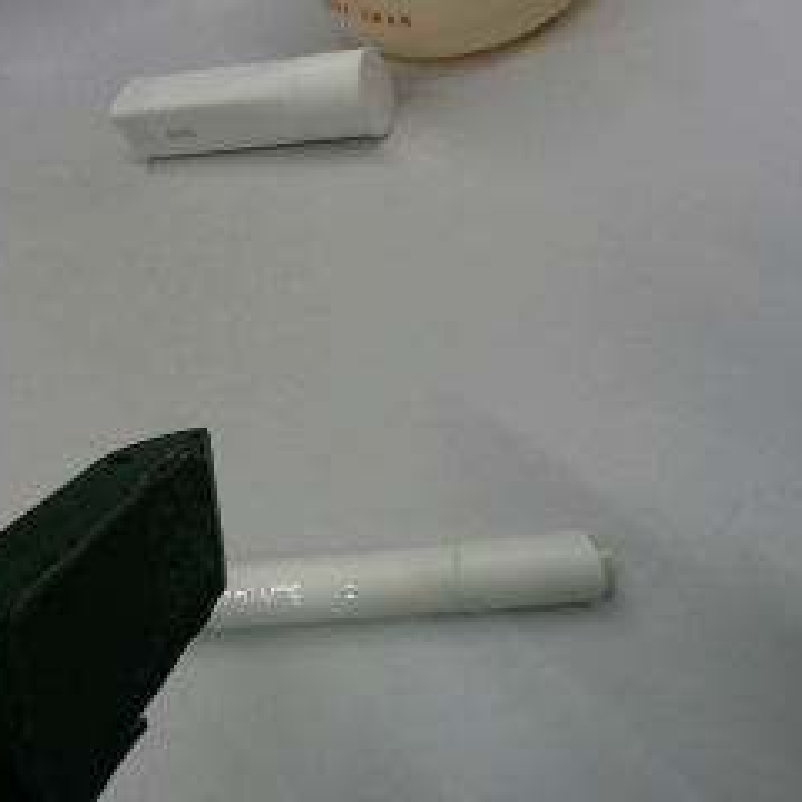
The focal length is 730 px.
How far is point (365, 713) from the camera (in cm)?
13.3
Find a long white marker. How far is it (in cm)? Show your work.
Pixel: (543, 569)
Edges: (407, 548), (412, 612)
Span in pixels = √((412 - 407)² + (612 - 548)²) = 64 px
Physical span ≈ 1.2 cm
Distance from the camera = focal length · physical span / span in pixels = 730 · 1.2 / 64 = 13.7 cm
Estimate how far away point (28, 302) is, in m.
0.22
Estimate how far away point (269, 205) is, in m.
0.22
